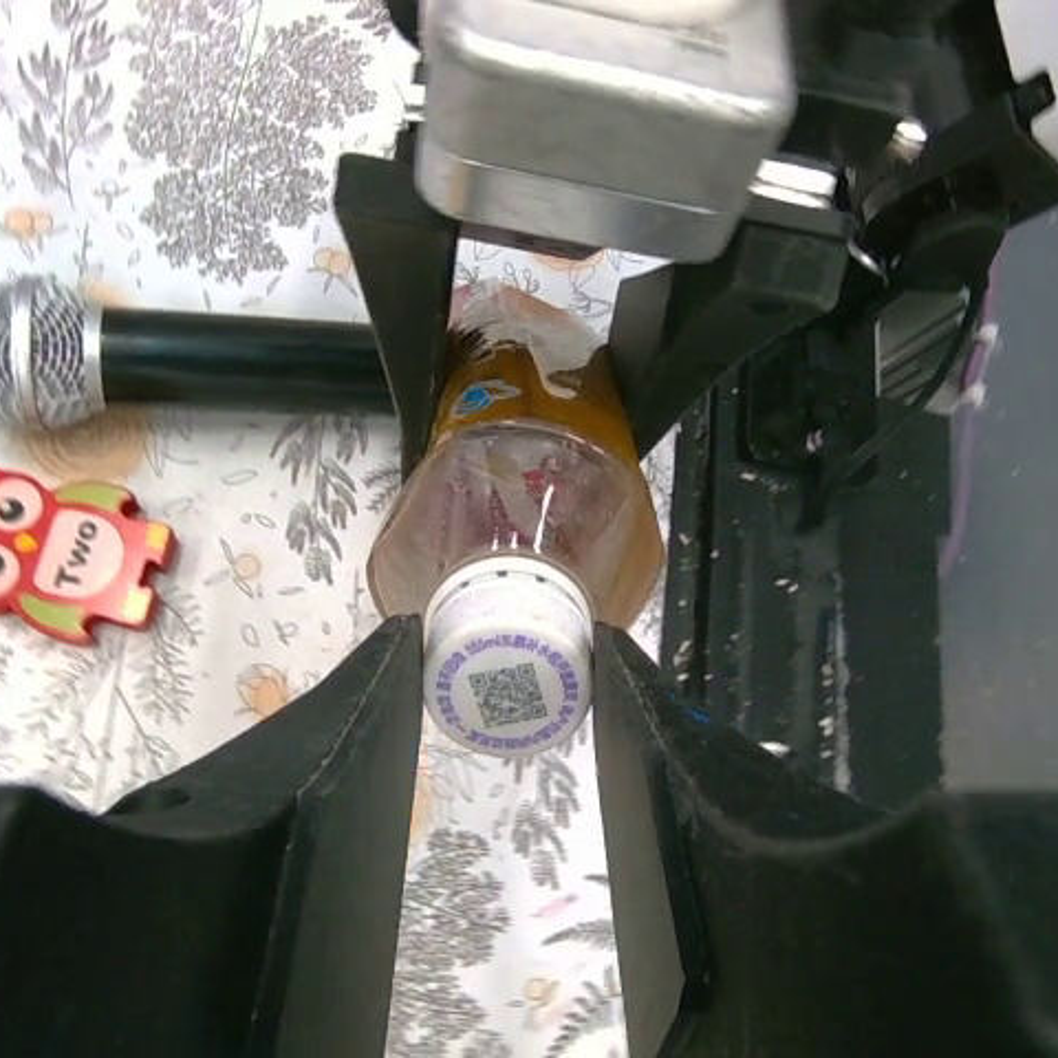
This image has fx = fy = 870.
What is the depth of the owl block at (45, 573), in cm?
29.4
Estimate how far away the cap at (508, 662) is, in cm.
15.1
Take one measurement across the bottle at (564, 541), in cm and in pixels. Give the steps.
Actual size: about 5.8 cm
Edge pixels: (404, 488), (657, 573)
Apparent size = sqrt((657 - 404)^2 + (573 - 488)^2) = 267 px
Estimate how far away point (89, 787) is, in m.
0.289
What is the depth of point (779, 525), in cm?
39.3
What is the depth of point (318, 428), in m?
0.342
